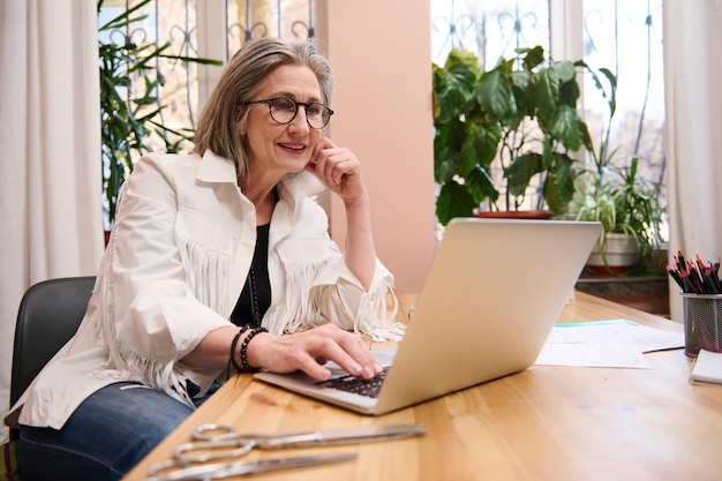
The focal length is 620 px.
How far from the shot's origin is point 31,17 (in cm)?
215

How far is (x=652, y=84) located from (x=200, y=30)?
2.16 meters

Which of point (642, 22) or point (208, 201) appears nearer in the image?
point (208, 201)

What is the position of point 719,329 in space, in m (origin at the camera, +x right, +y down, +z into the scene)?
(0.53, 0.13, 0.92)

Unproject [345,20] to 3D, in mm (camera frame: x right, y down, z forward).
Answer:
(-60, -844, 2391)

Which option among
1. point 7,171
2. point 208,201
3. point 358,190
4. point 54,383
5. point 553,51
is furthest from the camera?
point 553,51

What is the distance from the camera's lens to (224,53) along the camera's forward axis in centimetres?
296

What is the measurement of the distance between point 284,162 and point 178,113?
1.83 metres

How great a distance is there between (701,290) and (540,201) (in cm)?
211

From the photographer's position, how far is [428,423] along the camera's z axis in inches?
24.5

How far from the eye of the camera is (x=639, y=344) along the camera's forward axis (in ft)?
3.42

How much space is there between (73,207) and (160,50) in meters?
0.77

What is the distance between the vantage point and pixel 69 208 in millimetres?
2174

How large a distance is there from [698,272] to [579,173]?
2.00 meters

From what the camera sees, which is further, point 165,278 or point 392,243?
point 392,243

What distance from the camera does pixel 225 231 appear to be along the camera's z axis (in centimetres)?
125

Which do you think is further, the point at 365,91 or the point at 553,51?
the point at 553,51

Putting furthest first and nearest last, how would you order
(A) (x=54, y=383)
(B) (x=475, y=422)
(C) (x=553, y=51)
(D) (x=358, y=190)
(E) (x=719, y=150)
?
(C) (x=553, y=51)
(E) (x=719, y=150)
(D) (x=358, y=190)
(A) (x=54, y=383)
(B) (x=475, y=422)

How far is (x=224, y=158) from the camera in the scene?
1.35m

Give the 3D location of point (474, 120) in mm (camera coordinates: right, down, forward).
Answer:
(494, -521, 2713)

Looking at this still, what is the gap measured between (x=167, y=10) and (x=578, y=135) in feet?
6.49

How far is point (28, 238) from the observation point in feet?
7.06

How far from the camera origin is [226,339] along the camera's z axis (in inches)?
35.9
